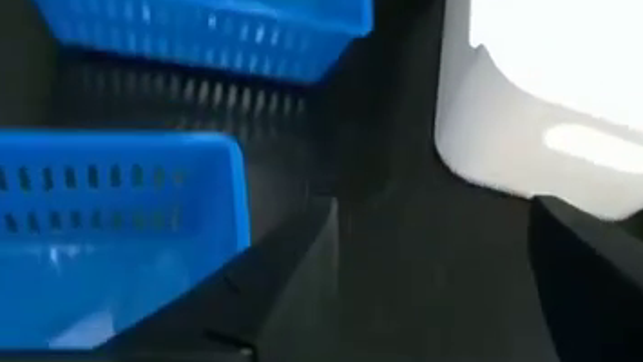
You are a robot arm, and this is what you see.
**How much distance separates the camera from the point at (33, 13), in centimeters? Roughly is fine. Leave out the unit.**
30

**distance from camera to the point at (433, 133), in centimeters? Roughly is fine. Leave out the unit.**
31

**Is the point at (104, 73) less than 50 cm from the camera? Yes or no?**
yes

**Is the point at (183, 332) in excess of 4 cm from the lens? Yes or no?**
yes

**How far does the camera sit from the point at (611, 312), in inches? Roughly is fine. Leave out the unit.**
3

